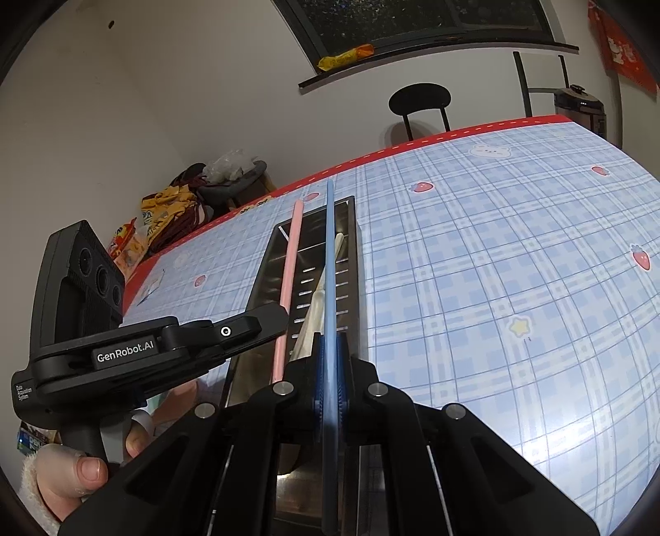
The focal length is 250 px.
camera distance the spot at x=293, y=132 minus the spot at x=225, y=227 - 55.5 centimeters
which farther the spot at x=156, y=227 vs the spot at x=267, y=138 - The spot at x=267, y=138
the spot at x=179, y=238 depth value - 77.6 centimeters
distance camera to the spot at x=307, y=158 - 112.8 centimeters
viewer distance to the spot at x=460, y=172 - 27.2 centimeters
